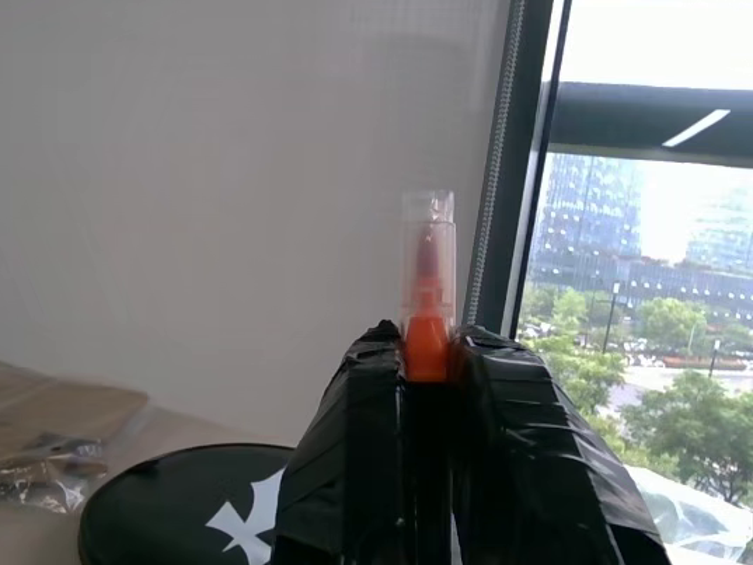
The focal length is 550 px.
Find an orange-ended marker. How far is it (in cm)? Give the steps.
Pixel: (429, 229)
Opposite edges: (429, 192), (429, 382)
Size in the image = 382 - 192 = 190 px
Real size ≈ 3.2 cm
Depth = focal length * real size / size in the image = 550 * 3.2 / 190 = 9.3 cm
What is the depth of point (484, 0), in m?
0.573
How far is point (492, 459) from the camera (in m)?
0.063
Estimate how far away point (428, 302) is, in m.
0.091
